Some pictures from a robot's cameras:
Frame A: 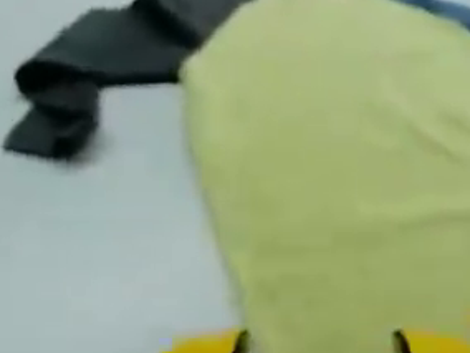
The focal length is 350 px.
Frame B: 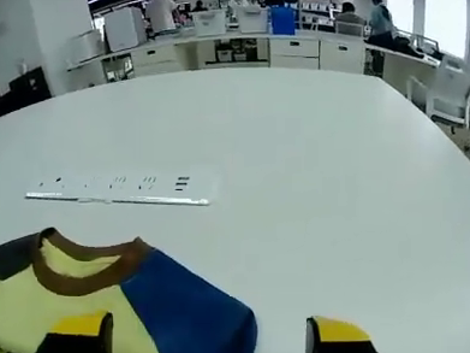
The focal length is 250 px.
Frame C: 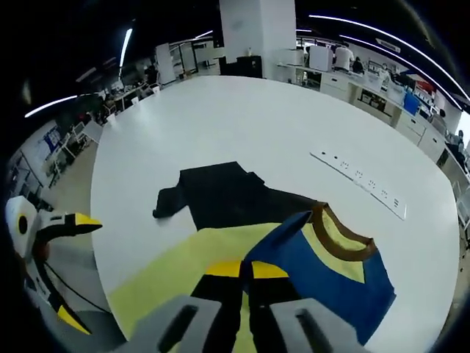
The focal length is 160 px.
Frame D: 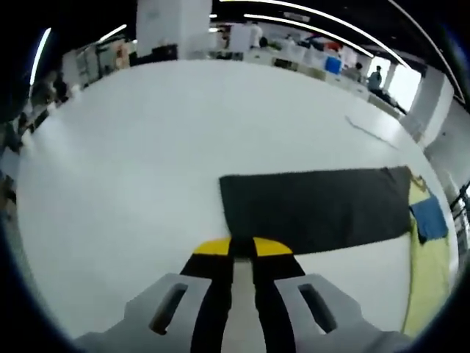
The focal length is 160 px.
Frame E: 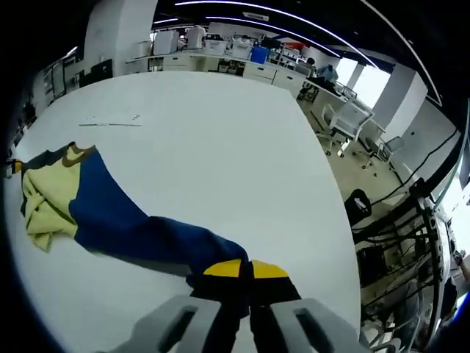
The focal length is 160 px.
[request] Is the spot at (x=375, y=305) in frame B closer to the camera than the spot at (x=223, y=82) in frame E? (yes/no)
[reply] Yes
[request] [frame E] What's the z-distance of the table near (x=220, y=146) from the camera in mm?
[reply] 274 mm
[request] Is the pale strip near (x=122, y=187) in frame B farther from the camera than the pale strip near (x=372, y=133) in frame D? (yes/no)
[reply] No
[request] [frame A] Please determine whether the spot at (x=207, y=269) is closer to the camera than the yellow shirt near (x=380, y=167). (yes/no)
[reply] Yes
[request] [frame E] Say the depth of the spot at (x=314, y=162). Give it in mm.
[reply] 315 mm
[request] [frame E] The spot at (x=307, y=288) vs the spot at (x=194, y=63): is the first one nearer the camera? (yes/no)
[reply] Yes
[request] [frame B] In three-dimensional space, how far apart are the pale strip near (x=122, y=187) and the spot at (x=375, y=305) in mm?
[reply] 291 mm
